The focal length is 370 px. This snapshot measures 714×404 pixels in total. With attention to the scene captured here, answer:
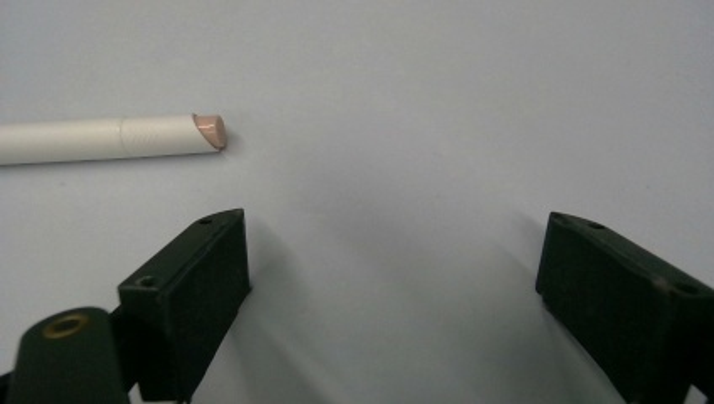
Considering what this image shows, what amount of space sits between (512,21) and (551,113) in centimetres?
5.1

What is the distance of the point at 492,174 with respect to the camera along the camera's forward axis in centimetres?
11.9

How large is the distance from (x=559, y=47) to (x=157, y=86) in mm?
158

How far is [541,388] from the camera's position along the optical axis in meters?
0.09

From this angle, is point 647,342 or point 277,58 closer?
point 647,342

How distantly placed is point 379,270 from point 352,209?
2.0 cm

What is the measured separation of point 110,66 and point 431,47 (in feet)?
0.41

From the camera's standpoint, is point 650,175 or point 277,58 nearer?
point 650,175

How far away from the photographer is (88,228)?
0.11 m

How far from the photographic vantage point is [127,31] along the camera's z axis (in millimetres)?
149

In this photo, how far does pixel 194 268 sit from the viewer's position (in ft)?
0.21

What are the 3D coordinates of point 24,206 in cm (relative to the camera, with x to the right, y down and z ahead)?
(-10.1, 0.1, 11.1)

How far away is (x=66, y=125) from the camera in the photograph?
0.368ft

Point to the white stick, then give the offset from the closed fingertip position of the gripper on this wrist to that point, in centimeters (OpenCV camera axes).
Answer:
(108,138), offset (-8.4, -2.6, -0.2)

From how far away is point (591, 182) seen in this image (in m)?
0.12

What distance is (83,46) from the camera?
5.70 inches

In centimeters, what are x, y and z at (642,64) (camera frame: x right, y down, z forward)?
(11.3, -5.4, 14.3)
